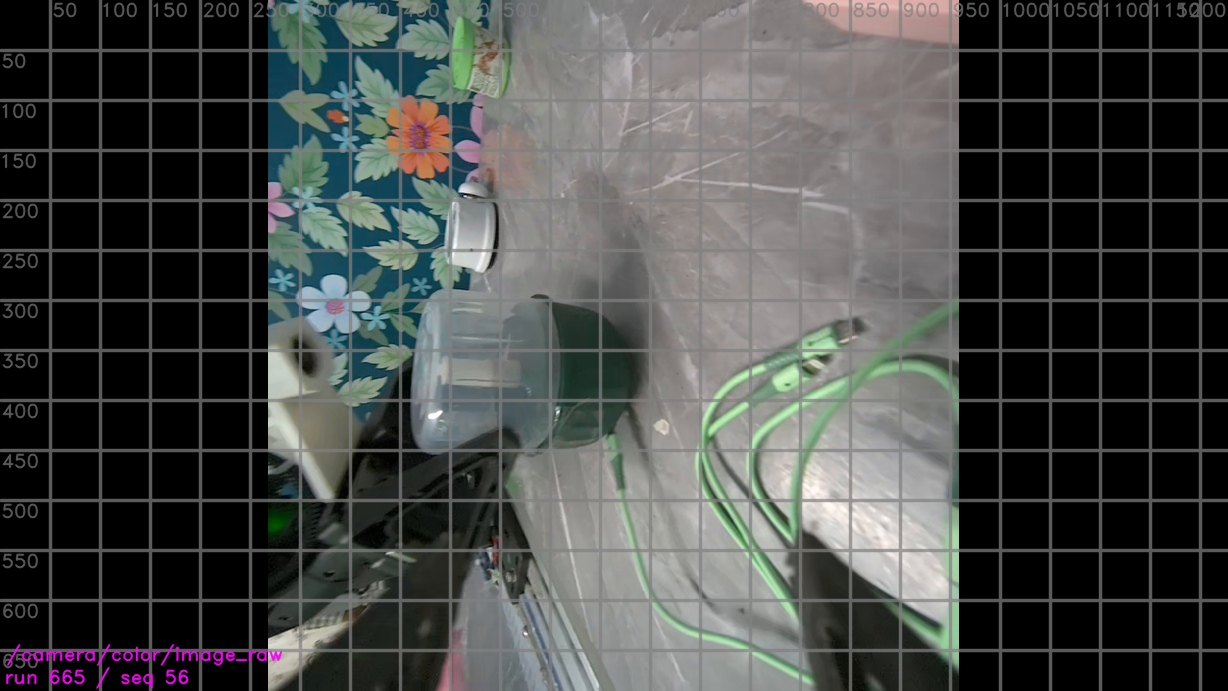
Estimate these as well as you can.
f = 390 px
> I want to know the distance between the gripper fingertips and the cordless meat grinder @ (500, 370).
Approx. 5.2 inches
